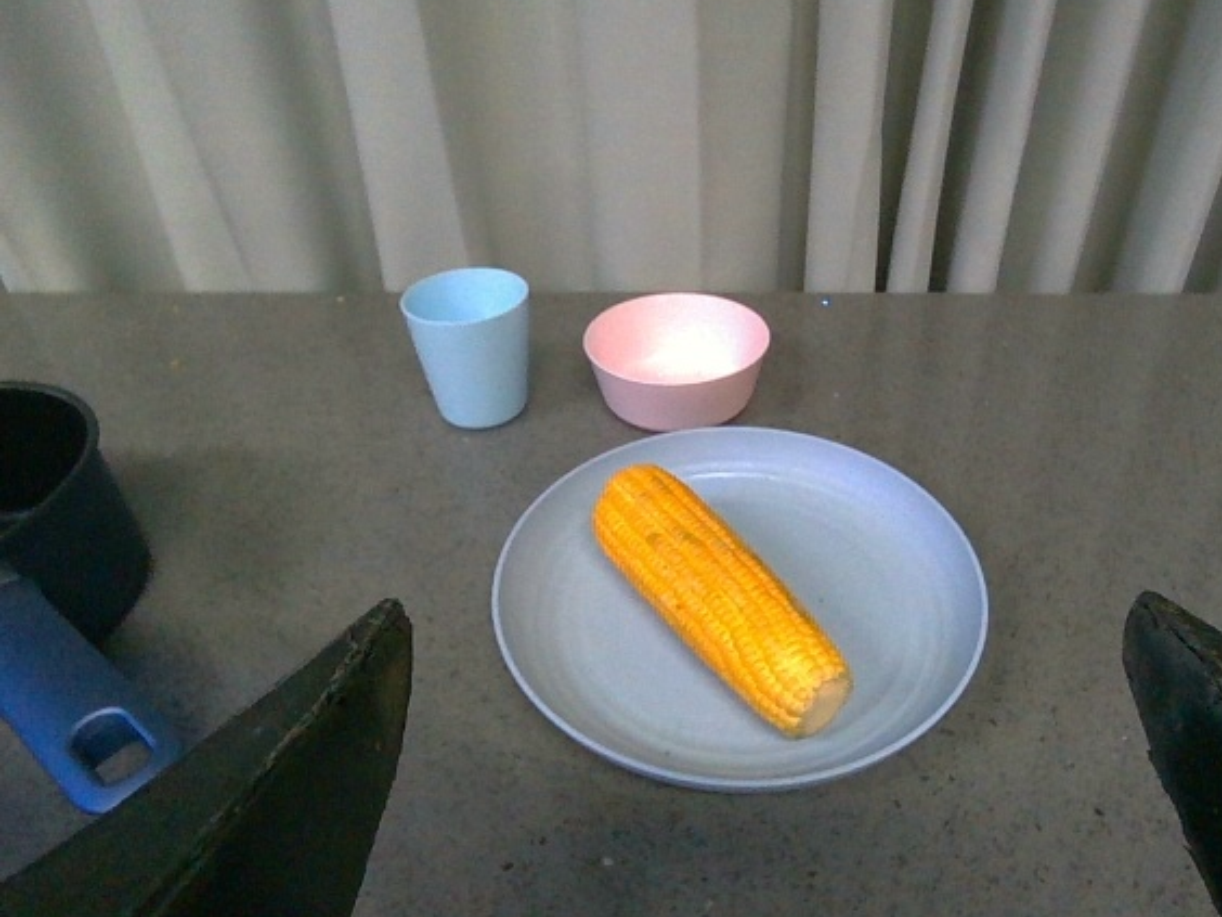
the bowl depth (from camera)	60.1 cm
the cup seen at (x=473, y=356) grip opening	6.7 cm
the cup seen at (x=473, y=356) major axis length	10.2 cm
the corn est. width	4.7 cm
